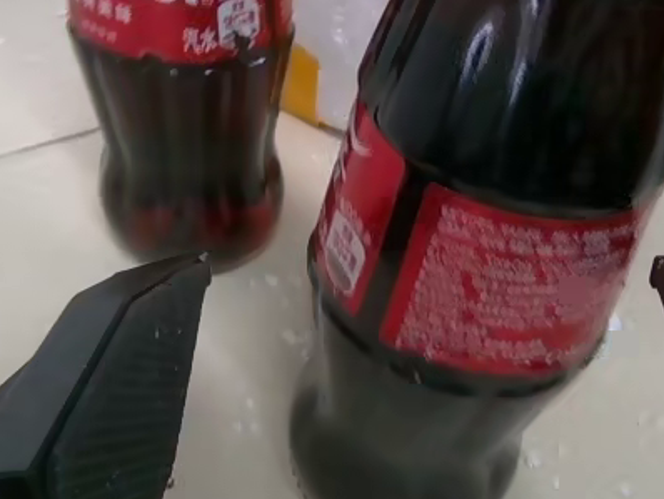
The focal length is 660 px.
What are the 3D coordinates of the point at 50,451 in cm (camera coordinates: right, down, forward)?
(-2.5, 1.8, 6.0)

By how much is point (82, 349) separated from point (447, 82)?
0.056 metres

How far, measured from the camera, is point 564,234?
9.0 centimetres

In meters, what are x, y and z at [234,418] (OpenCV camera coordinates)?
(-0.026, 0.045, 0.178)

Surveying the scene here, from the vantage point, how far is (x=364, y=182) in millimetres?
101

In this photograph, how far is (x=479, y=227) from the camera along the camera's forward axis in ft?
0.297

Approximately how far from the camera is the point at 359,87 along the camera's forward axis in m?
0.103

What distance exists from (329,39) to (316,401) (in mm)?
133

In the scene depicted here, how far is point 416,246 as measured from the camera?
3.79 inches

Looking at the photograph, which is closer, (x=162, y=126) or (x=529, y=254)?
(x=529, y=254)

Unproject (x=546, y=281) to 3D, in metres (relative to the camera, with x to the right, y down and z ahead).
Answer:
(0.031, 0.005, 0.095)

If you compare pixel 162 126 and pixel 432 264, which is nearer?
pixel 432 264

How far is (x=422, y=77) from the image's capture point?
90 mm

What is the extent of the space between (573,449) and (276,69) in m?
0.131

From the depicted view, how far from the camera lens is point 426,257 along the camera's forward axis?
96 mm

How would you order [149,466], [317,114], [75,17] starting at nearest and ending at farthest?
[149,466] → [75,17] → [317,114]

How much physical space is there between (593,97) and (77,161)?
0.677 ft

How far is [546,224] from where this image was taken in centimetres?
8.9

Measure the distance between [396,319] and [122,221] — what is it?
13.0 cm

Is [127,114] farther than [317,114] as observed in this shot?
No

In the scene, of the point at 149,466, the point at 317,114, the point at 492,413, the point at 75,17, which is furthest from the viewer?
the point at 317,114

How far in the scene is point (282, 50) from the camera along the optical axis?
6.92 inches
